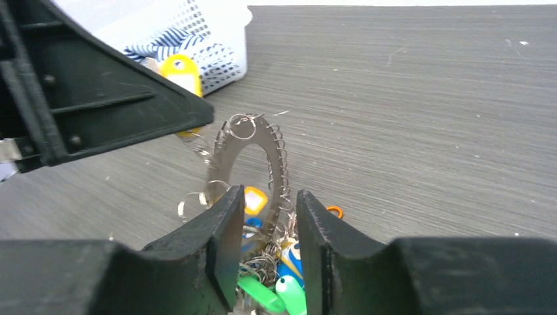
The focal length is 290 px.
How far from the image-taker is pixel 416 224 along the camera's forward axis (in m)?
0.280

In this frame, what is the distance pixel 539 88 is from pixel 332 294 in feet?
1.430

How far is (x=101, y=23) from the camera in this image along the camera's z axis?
24.99 inches

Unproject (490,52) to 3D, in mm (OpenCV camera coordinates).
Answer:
(308, -155, 401)

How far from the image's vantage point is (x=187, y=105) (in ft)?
0.537

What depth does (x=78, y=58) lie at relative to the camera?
139 millimetres

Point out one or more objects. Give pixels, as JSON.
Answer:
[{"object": "keyring", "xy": [253, 161]}]

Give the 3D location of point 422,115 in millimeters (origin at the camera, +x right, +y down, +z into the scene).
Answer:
(189, -58, 363)

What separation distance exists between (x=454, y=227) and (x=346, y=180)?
0.381ft

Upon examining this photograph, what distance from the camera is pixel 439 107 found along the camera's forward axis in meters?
0.364

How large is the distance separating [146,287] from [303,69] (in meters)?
0.486

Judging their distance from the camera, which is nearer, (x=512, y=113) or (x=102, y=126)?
(x=102, y=126)

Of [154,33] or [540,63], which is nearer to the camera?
[540,63]

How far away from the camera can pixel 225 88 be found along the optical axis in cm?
51.2

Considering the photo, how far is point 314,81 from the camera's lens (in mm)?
462

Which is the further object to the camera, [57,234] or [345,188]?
[57,234]

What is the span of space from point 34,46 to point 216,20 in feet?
1.765

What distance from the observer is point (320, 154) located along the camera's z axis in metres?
0.366
